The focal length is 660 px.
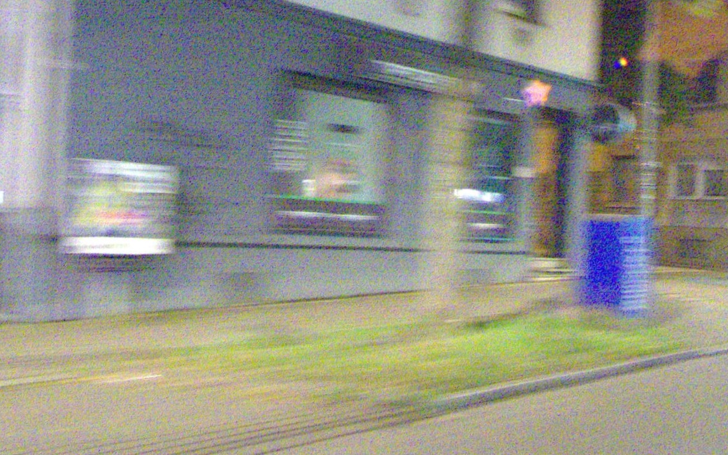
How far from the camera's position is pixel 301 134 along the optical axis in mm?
9848

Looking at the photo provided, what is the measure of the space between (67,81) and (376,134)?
16.5 feet

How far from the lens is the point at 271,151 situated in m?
9.04

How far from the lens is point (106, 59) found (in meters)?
7.39

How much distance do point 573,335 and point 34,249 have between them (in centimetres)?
591

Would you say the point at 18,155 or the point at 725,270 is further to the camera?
the point at 725,270

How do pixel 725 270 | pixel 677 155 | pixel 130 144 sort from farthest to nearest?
pixel 677 155 → pixel 725 270 → pixel 130 144

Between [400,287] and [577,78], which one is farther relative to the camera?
[577,78]

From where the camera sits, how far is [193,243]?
8289 millimetres

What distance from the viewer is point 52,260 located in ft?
23.3

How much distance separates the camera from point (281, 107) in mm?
9218

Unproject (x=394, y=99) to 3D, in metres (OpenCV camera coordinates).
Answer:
(0.46, -1.96, 10.52)

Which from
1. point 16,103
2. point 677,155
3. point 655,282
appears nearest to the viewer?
point 16,103

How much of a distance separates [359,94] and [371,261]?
2.52m

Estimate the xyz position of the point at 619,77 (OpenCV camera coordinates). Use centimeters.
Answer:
(698, -403, 1926)

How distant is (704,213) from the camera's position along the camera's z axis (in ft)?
78.0

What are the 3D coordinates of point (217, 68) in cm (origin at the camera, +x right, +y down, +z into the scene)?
(-195, -202, 842)

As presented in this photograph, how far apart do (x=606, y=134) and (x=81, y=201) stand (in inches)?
398

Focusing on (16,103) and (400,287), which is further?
(400,287)

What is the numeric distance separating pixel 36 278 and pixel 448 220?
4576mm

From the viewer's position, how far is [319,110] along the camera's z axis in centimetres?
1006

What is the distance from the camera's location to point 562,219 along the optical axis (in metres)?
13.7

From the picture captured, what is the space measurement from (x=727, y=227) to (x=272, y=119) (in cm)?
1905
